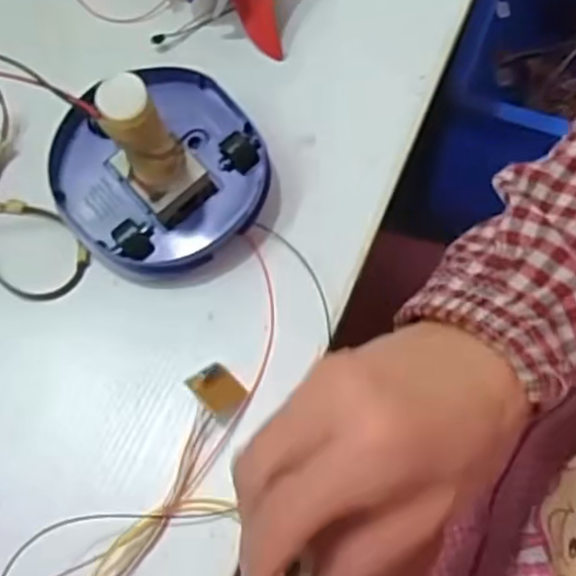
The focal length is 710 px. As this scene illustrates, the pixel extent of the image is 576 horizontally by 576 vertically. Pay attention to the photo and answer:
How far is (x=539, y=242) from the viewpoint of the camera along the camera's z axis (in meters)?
0.275

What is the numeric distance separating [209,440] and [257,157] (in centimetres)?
14.1

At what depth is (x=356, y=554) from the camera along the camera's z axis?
25.2 centimetres

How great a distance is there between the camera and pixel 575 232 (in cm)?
28.8

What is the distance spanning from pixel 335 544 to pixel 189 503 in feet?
0.304

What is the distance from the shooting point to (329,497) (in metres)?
0.237

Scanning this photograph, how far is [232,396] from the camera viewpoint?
334 millimetres

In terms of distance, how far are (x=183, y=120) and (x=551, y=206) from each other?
18.9 centimetres

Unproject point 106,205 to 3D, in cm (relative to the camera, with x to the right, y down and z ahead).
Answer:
(-9.3, -4.2, 35.8)

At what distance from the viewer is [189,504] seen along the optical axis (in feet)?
1.055

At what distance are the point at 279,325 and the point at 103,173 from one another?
0.395ft

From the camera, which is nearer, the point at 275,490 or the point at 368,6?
the point at 275,490

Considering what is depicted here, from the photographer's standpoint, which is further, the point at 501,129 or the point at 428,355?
the point at 501,129

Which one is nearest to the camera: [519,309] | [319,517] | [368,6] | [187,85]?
[319,517]

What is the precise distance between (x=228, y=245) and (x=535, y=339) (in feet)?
0.520

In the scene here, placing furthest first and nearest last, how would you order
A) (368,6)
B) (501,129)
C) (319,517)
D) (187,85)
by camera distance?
(501,129)
(368,6)
(187,85)
(319,517)

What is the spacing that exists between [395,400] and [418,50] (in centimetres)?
25.8

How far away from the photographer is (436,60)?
41.4 cm

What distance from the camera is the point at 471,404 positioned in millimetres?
245

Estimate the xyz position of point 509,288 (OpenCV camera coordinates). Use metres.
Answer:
(0.084, 0.000, 0.274)

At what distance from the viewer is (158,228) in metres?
0.356

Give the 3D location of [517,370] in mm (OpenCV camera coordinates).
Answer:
(80, 29, 255)

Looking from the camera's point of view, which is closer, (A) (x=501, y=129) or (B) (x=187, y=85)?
(B) (x=187, y=85)
